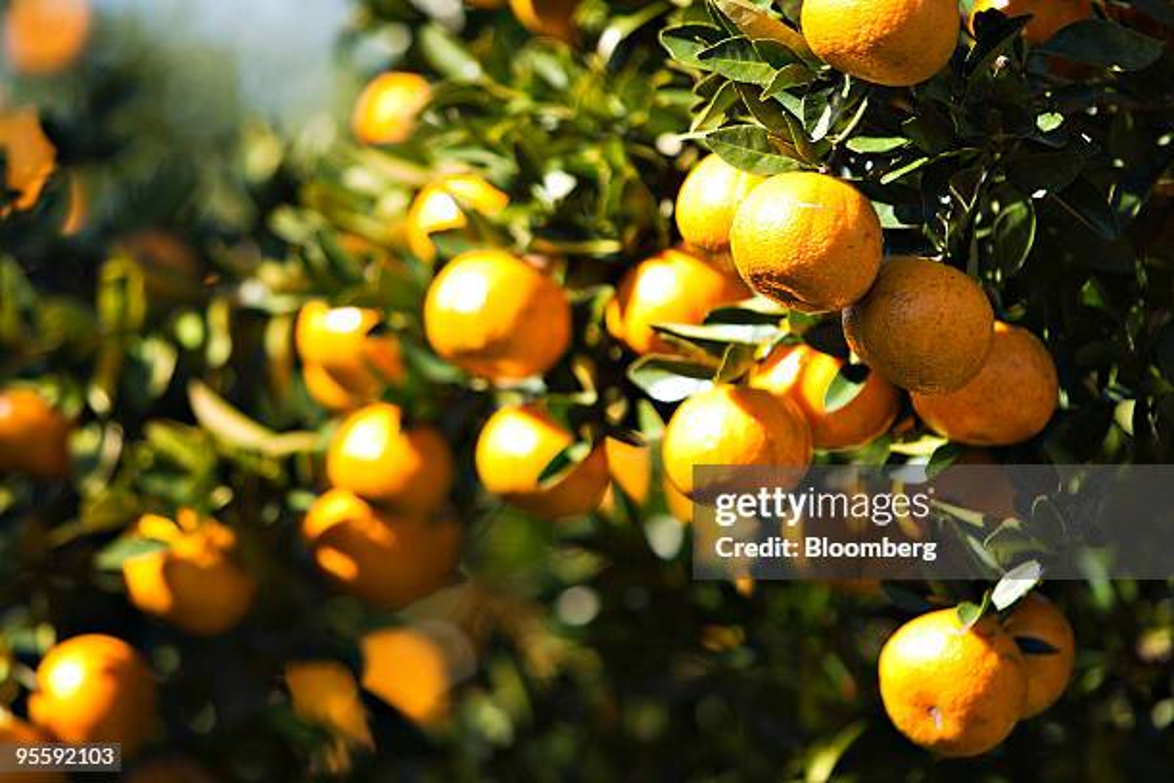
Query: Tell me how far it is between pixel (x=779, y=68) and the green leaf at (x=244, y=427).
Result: They're about 40.6 cm apart.
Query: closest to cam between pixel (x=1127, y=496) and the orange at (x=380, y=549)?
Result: Pixel (x=1127, y=496), I think.
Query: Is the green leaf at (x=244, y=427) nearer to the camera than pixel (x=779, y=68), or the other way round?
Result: Pixel (x=779, y=68), I think.
